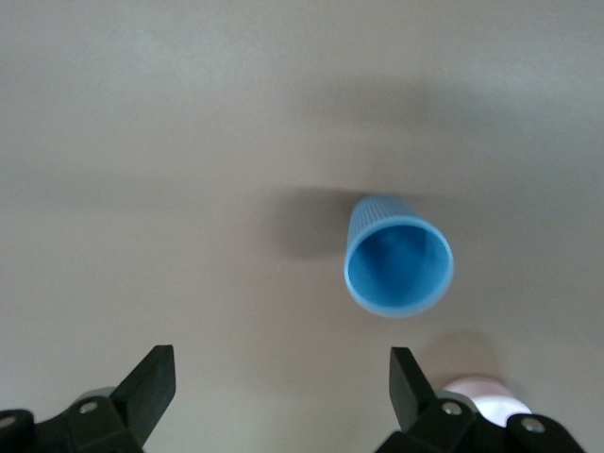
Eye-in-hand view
| fingertip plane to the cup at pixel (399,259) | 20.1cm |
| Vertical TCP aim correction toward the cup at pixel (399,259) (wrist cam) | up |
| hand lateral shift for the cup at pixel (399,259) | 10.4cm to the right |
